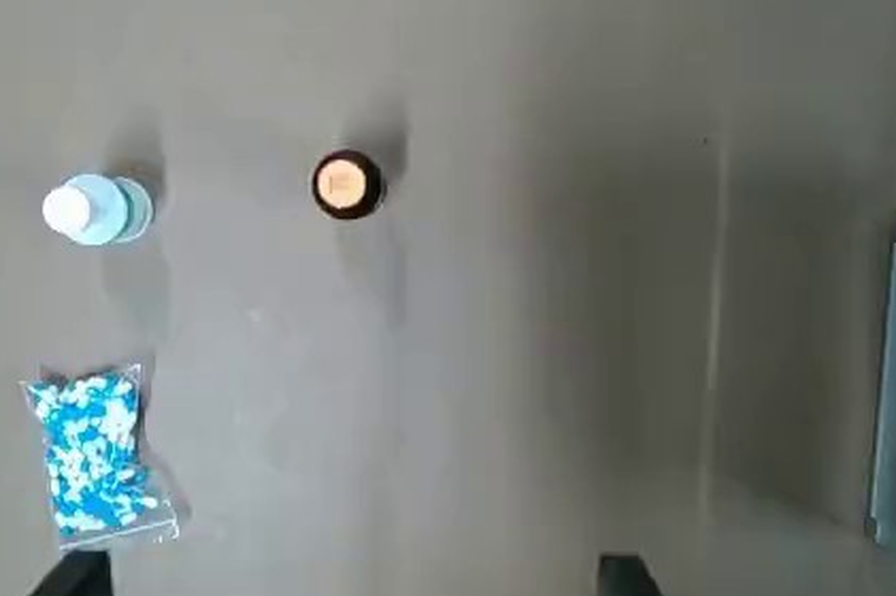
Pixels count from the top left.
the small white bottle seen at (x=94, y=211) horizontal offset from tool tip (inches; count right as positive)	-7.6
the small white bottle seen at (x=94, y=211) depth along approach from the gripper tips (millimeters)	368
